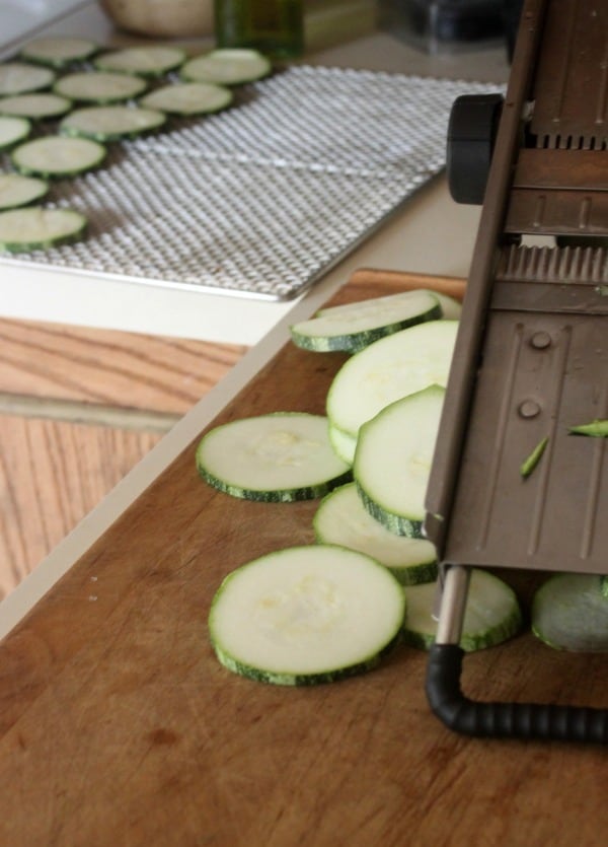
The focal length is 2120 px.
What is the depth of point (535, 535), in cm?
67.6
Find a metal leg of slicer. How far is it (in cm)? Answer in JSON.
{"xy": [452, 604], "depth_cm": 67.3}
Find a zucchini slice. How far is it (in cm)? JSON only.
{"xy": [306, 616], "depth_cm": 71.6}
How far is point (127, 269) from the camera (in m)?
1.015
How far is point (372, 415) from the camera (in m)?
0.817
